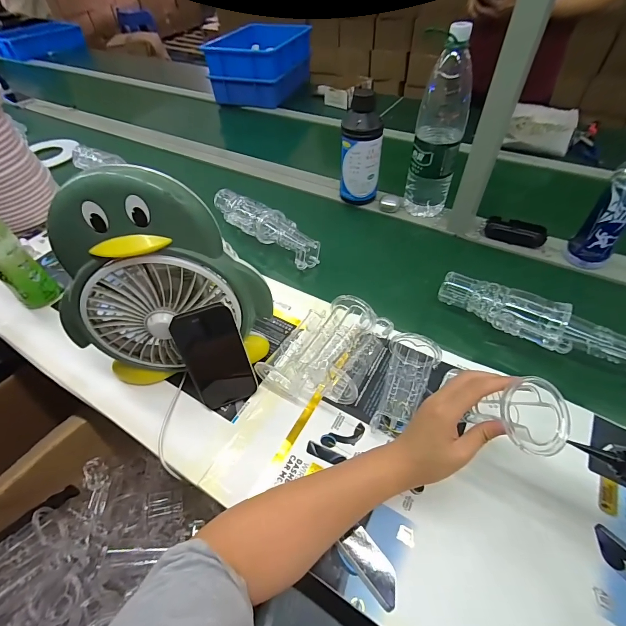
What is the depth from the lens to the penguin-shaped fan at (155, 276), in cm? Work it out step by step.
Edges: (59, 302), (273, 302)
Real span across the view ≈ 26.7 cm
Apparent span = 273 − 59 = 214 px
Focal length ≈ 340 px
Distance = focal length × real span / apparent span = 340 × 26.7 / 214 = 42.4 cm
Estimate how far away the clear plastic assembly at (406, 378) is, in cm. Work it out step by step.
Edges: (422, 335), (377, 429)
Real span across the view ≈ 14.2 cm
Apparent span = √((422 − 377)² + (429 − 335)²) = 104 px
Distance = focal length × real span / apparent span = 340 × 14.2 / 104 = 46.4 cm
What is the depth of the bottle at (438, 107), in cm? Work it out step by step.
Edges: (465, 20), (420, 217)
Real span across the view ≈ 39.7 cm
Apparent span = √((465 − 420)² + (217 − 20)²) = 202 px
Distance = focal length × real span / apparent span = 340 × 39.7 / 202 = 66.8 cm
